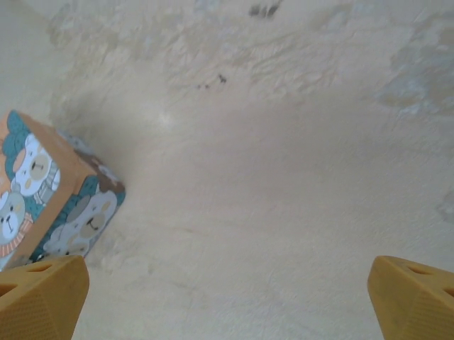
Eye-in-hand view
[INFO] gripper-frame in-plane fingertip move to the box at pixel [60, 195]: 0.132 m to the left / 0.039 m down
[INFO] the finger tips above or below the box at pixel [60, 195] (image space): below
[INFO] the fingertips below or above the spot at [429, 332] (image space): above
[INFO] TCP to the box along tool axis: 0.115 m
